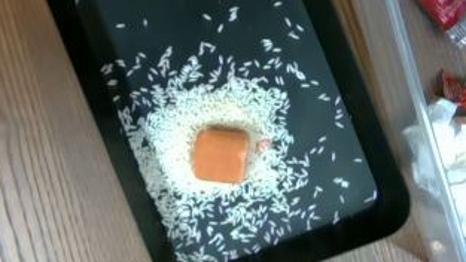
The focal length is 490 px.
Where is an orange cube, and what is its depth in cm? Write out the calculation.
Pixel: (221, 148)
Opposite edges: (193, 152), (247, 158)
Apparent size = √((247 - 193)² + (158 - 152)²) = 54 px
Physical size ≈ 3.9 cm
Depth = focal length · physical size / apparent size = 490 · 3.9 / 54 = 35.4 cm
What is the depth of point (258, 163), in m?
0.38
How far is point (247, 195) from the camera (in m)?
0.38
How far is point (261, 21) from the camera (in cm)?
37.4
